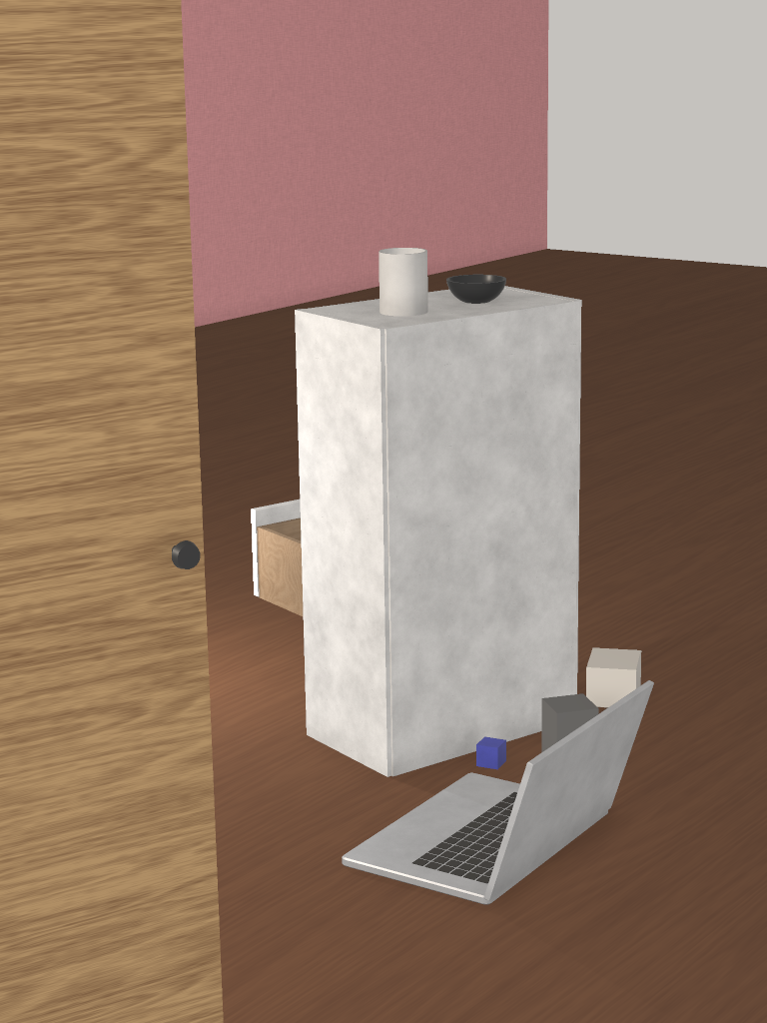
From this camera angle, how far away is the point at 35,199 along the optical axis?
1748mm

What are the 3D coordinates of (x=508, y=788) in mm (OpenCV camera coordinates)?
(174, 385, 2756)

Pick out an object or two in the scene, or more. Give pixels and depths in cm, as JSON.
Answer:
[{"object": "mug", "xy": [402, 282], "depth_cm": 274.5}, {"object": "bowl", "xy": [476, 287], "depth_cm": 282.0}]

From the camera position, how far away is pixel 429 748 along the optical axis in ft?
9.399

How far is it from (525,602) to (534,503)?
0.493 ft

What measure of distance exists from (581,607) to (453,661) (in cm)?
74.8

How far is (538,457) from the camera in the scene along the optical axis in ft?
9.430

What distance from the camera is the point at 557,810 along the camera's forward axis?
2.508 meters

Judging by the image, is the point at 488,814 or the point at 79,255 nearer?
the point at 79,255

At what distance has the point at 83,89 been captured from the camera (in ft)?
5.737

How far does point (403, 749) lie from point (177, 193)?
3.997ft

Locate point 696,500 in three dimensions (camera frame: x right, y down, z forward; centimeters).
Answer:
(67.2, -2.5, 425.8)

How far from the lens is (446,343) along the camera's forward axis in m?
2.729

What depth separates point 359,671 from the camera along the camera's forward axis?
2.846m

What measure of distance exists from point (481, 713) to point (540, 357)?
0.529m

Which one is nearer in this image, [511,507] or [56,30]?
[56,30]

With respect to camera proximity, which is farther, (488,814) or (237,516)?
(237,516)

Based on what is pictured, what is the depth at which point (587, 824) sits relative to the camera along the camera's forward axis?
264.3cm
